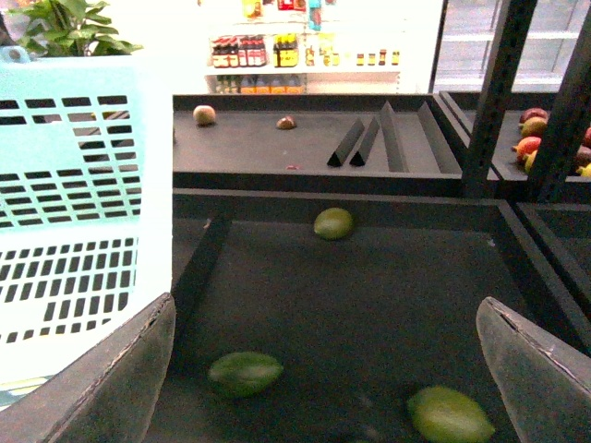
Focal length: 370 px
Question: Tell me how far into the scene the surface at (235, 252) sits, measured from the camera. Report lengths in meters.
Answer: roughly 0.771 m

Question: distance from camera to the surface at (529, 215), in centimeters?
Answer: roughly 77.8 cm

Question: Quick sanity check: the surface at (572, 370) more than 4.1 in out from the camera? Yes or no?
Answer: no

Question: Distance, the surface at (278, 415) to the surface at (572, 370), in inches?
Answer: roughly 18.6 in

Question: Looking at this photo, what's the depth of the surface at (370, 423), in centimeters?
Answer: roughly 47.3 cm

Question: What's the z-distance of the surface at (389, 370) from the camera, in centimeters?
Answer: roughly 53.9 cm

